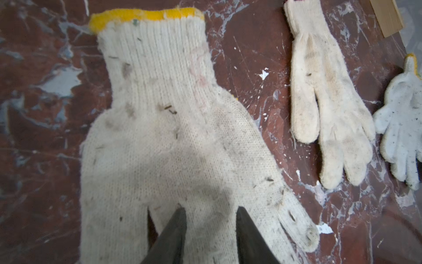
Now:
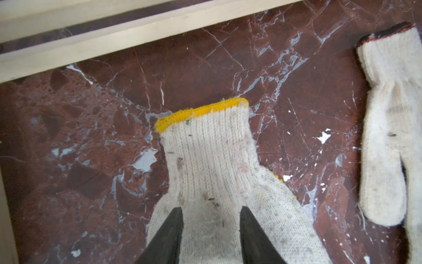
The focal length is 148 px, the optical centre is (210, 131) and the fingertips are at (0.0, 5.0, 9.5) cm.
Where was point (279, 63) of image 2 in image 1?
[223, 2]
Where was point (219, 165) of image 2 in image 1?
[175, 77]
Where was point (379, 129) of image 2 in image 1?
[301, 70]
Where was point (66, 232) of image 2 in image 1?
out of view
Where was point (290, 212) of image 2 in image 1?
[245, 128]
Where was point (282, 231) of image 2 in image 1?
[238, 145]
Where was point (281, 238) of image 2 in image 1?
[239, 151]
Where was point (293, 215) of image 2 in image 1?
[248, 130]
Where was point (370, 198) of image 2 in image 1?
[298, 122]
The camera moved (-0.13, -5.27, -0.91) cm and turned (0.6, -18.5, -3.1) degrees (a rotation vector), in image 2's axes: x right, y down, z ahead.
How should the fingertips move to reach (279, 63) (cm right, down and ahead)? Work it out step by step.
Same point in image 1: (223, 2)
Lens distortion: small
Without the rotation = (223, 2) rotated by (-0.6, 18.5, 3.1) degrees = (282, -5)
Disparity in y = -5 - 63 = -68 px
Pixels from centre = -5 - 131 = -136 px
Depth = (focal length × move down - pixels from centre × move ahead) / disparity = (148 × (-5.27) - (-136) × (-0.91)) / (-68) = (-779.96 - 123.76) / (-68) = -903.72 / (-68) = 13.3 cm
Right of the camera ≈ 6.2 cm
Down from the camera ≈ -5.7 cm
Offset = (right, down, depth) - fingertips = (6.2, -5.7, 13.3) - (0.0, 5.0, 9.5) = (6.2, -10.7, 3.8) cm
If I closed now, would that point be between the fingertips? no
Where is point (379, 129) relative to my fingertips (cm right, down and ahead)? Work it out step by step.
Same point in image 1: (301, 70)
Lens distortion: small
Without the rotation = (301, 70) rotated by (-0.6, 18.5, 3.1) degrees = (391, 60)
Disparity in y = 60 - 129 = -69 px
Pixels from centre = 60 - 131 = -71 px
Depth = (focal length × move down - pixels from centre × move ahead) / disparity = (148 × (-5.27) - (-71) × (-0.91)) / (-69) = (-779.96 - 64.61) / (-69) = -844.57 / (-69) = 12.2 cm
Right of the camera = (x - centre x) × depth / focal length = (379 - 210) × 12.2 / 148 = 13.9 cm
Down from the camera = (y - centre y) × depth / focal length = (129 - 131) × 12.2 / 148 = -0.2 cm
Offset = (right, down, depth) - fingertips = (13.9, -0.2, 12.2) - (0.0, 5.0, 9.5) = (13.9, -5.2, 2.7) cm
If I closed now, would that point be between the fingertips? no
